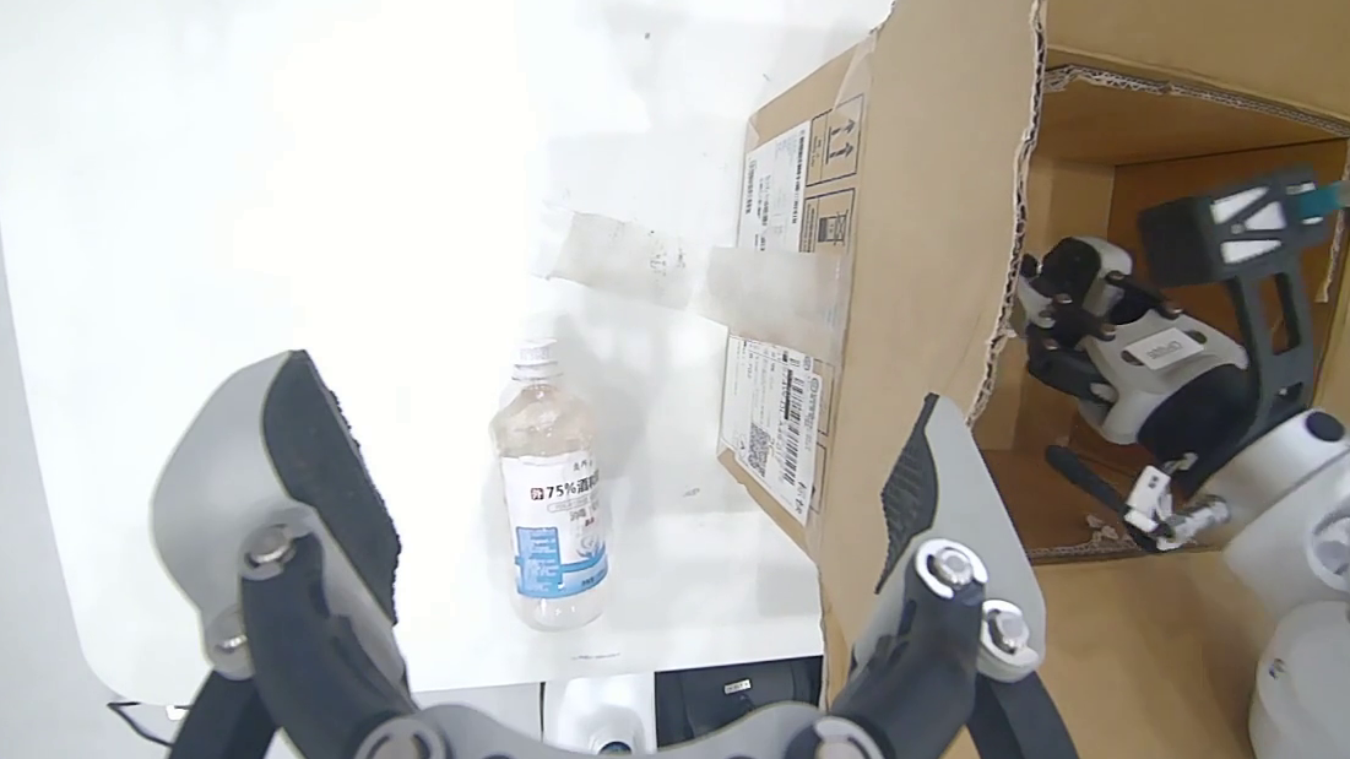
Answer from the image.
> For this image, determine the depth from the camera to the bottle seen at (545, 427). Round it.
That's 35 cm.
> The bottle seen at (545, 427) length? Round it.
18 cm or so.
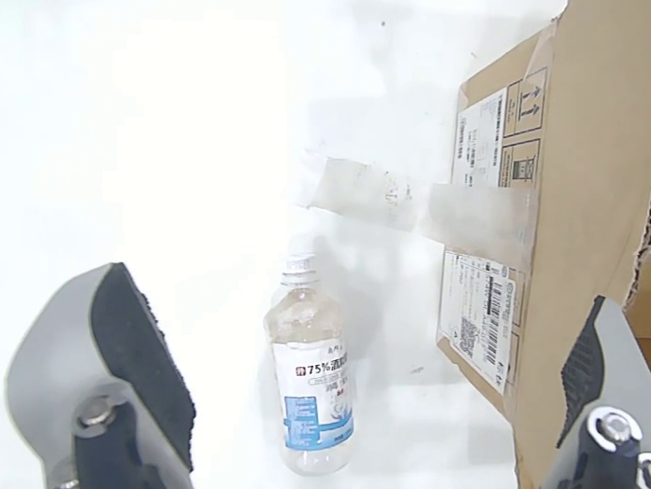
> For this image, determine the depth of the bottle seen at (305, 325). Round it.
That's 35 cm.
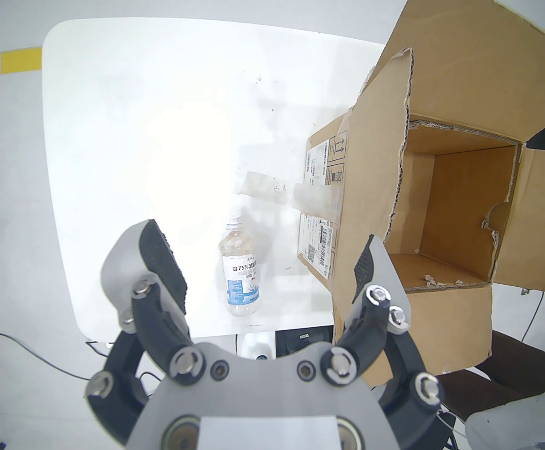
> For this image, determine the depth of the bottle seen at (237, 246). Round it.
That's 35 cm.
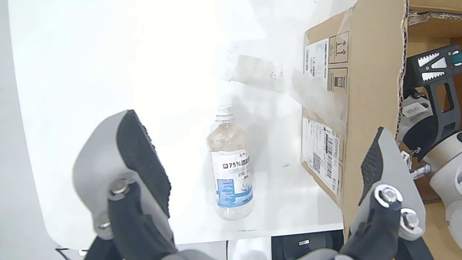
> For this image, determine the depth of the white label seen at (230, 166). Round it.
That's 35 cm.
